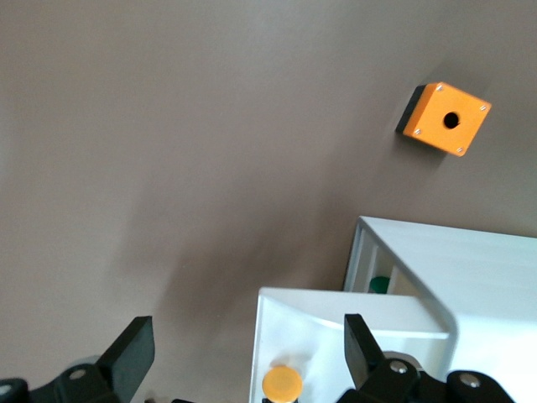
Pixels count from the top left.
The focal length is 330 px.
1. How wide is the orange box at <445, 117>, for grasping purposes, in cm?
9.5
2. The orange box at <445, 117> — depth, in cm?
42.4
